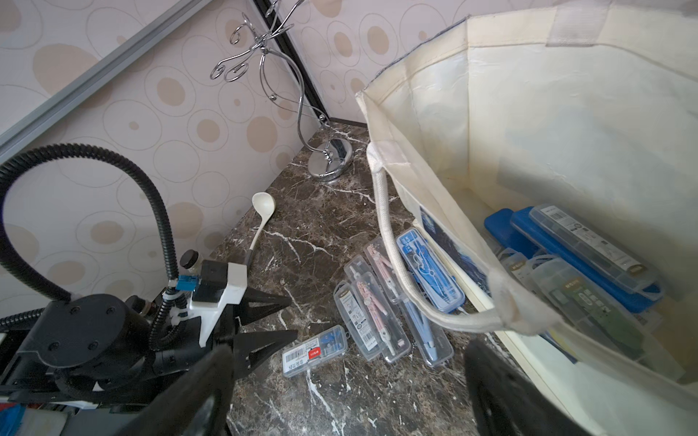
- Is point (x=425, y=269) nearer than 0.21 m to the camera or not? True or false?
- False
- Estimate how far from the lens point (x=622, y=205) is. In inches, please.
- 10.3 in, roughly.
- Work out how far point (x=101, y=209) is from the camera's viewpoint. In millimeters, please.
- About 567 mm from the camera.
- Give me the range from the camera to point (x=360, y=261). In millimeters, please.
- About 496 mm from the camera.
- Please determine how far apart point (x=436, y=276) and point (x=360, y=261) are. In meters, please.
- About 0.149 m apart.
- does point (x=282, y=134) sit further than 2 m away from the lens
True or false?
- False
